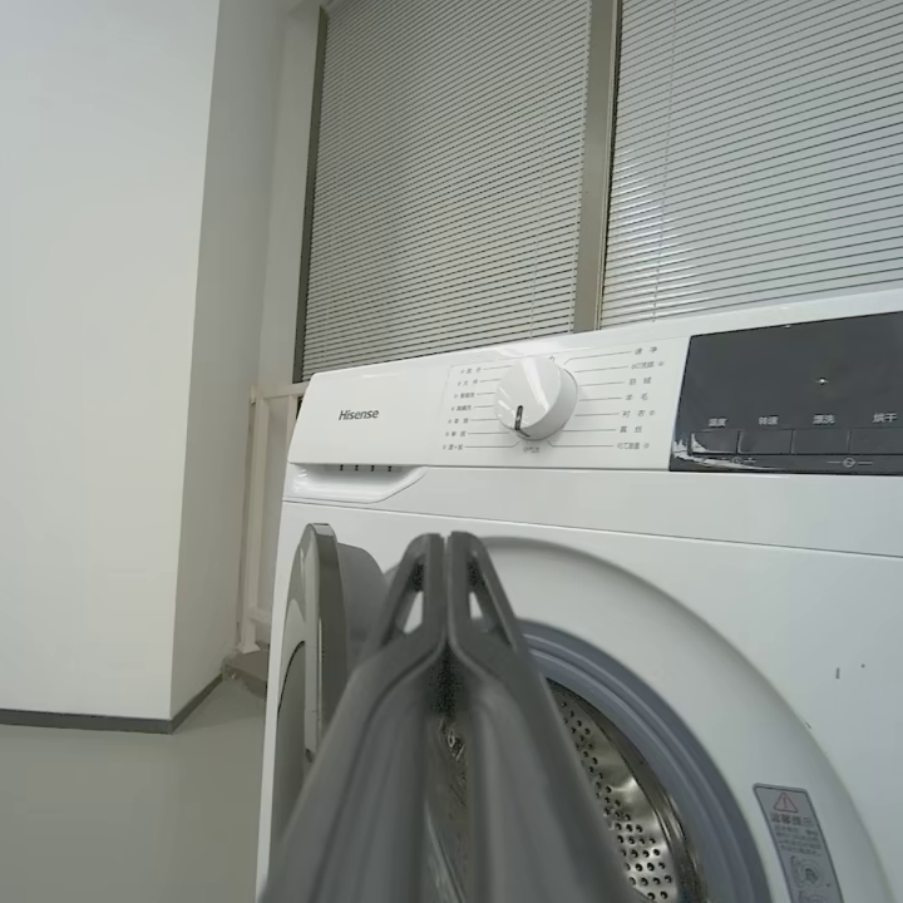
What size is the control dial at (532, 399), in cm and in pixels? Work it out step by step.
True size ≈ 5.1 cm
Endpoints: (511, 428), (558, 366)
Size in pixels = √((558 - 511)² + (428 - 366)²) = 78 px
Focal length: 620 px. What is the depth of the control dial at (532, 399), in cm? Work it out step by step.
Distance = focal length × true size / size in pixels = 620 × 5.1 / 78 = 40.5 cm
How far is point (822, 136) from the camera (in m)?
1.048
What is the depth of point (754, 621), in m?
0.302
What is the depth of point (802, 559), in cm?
29.5
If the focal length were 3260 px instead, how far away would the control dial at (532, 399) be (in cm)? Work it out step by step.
Distance = focal length × true size / size in pixels = 3260 × 5.1 / 78 = 213.2 cm
